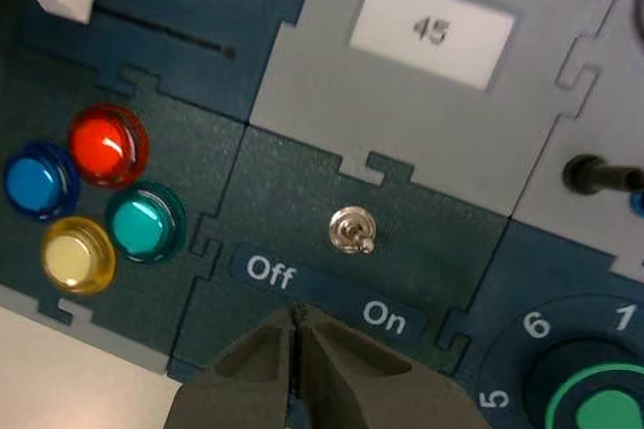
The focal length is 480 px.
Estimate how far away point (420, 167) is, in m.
0.173
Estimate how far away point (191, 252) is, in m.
0.195
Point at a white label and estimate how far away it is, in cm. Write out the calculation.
Location: (442, 33)
Endpoints: (363, 7), (501, 54)
Size in the image = sqrt((501 - 363)^2 + (54 - 7)^2) = 146 px
Real size: about 4.9 cm
Distance = focal length * real size / size in the image = 480 * 4.9 / 146 = 16.1 cm
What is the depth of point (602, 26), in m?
0.152
